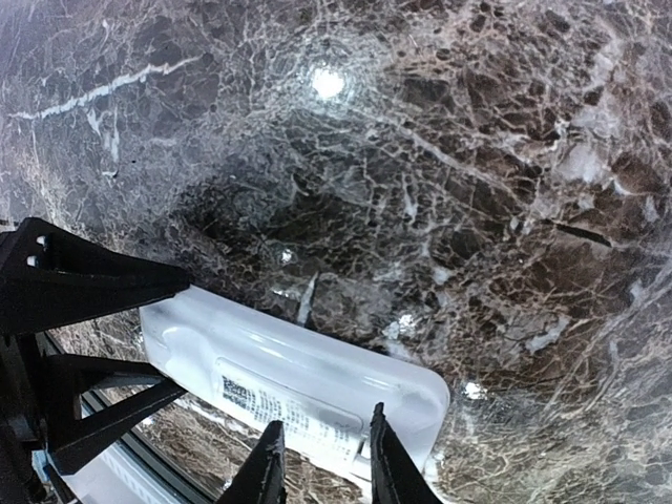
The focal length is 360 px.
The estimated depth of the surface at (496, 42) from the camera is 3.1 inches.
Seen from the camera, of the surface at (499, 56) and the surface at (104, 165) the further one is the surface at (104, 165).
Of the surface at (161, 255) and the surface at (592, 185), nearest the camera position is the surface at (592, 185).
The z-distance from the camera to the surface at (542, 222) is 3.3 inches.
